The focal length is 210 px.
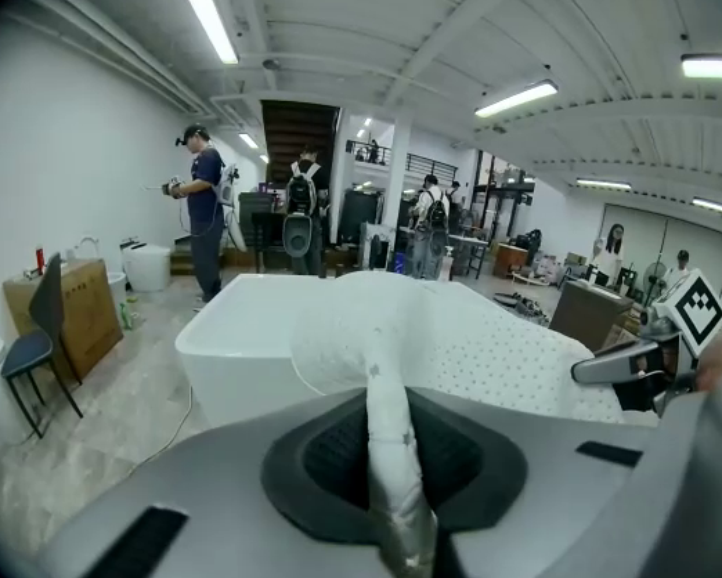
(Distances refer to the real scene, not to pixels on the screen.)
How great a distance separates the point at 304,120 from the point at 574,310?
453.6cm

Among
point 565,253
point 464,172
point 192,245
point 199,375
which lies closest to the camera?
point 199,375

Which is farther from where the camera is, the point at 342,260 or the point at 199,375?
the point at 342,260

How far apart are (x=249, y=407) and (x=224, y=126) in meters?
5.31

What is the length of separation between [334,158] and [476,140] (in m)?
2.78

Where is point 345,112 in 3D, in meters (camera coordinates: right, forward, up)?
(-0.337, 2.890, 2.952)

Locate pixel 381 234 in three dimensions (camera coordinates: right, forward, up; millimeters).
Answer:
(283, 2968, 800)

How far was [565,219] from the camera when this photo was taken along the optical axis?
4.07 metres

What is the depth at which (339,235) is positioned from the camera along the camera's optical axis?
3550mm

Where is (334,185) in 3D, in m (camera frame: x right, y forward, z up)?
(-0.482, 3.329, 1.742)

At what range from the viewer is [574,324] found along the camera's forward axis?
106.1 centimetres

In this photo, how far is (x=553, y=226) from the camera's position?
14.365ft

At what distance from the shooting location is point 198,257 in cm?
169.1

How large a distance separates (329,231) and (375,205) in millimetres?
904

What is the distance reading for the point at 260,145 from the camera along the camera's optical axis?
448.1cm

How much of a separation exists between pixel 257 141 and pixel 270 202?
290.1cm

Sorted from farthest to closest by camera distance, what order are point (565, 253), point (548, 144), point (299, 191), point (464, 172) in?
1. point (464, 172)
2. point (565, 253)
3. point (548, 144)
4. point (299, 191)

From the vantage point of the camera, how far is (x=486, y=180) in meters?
5.22

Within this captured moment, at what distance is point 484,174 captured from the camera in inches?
204.42

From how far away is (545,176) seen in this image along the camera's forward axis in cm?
371.6

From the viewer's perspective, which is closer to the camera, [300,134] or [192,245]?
[192,245]

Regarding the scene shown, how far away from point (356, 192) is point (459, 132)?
231.0 cm
